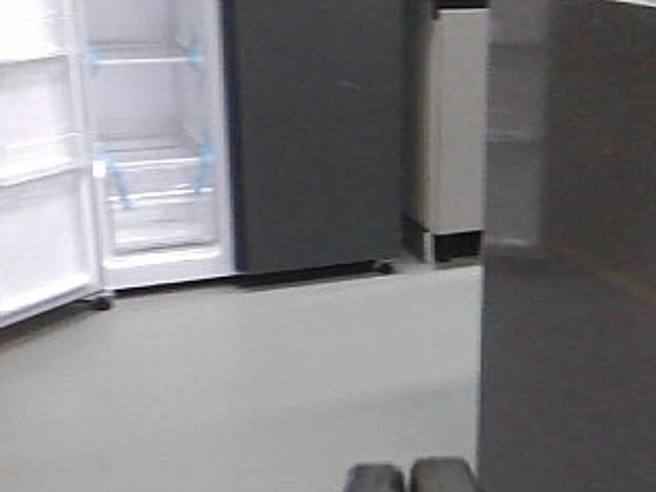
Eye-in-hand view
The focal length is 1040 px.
Prompt: Which is the closer of the two, the spot at (x=545, y=167) or the spot at (x=58, y=216)?
A: the spot at (x=58, y=216) B: the spot at (x=545, y=167)
Response: B

Prompt: Between the spot at (x=321, y=269) and the spot at (x=597, y=24), which is nearer the lens?
A: the spot at (x=321, y=269) B: the spot at (x=597, y=24)
Response: B

Prompt: What is the depth value of the spot at (x=66, y=429)?
A: 26.1 feet B: 3.7 feet C: 7.1 feet D: 13.6 feet
Response: C

Prompt: From the camera, how far is the spot at (x=560, y=317)?
A: 13.8 feet B: 4.8 feet C: 9.7 feet D: 6.8 feet
Response: B

Prompt: In this picture, how far from the camera is the spot at (x=621, y=332)?
A: 4.3 feet B: 1.1 feet C: 2.2 feet
Response: A

